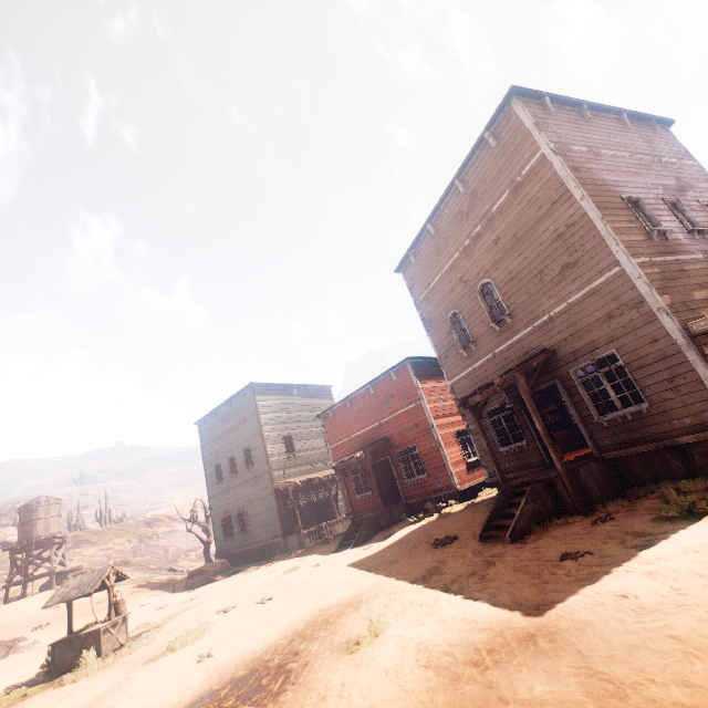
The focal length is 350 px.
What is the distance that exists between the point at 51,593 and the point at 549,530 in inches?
1277

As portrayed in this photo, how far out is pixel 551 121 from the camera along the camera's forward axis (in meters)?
10.5

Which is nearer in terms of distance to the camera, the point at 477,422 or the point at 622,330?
the point at 622,330

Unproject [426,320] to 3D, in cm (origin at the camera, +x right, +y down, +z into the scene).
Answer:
(327, -152, 1597)

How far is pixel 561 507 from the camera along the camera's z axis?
8789mm

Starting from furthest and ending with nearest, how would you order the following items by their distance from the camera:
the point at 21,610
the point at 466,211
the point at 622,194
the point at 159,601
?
the point at 21,610 → the point at 159,601 → the point at 466,211 → the point at 622,194

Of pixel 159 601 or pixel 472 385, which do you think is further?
pixel 159 601

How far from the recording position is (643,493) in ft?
27.5

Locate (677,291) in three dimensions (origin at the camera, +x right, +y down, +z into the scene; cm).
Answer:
(771, -149, 844)

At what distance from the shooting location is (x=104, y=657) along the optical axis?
10203mm

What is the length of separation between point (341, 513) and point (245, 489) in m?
7.07

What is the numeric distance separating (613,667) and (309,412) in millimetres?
25444

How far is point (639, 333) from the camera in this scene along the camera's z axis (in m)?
8.34

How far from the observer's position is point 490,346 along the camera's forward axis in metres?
12.7

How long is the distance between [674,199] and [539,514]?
405 inches

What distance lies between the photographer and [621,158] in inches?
430

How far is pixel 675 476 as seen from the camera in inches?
323

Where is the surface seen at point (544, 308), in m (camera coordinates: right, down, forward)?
(5.66, -1.36, 10.50)

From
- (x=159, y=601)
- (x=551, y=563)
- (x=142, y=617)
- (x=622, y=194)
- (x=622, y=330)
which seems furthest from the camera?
(x=159, y=601)

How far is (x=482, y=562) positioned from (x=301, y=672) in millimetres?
4104

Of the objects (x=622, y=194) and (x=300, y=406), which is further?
(x=300, y=406)

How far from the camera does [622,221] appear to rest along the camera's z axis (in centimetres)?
913

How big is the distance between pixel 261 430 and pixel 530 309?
18.6m
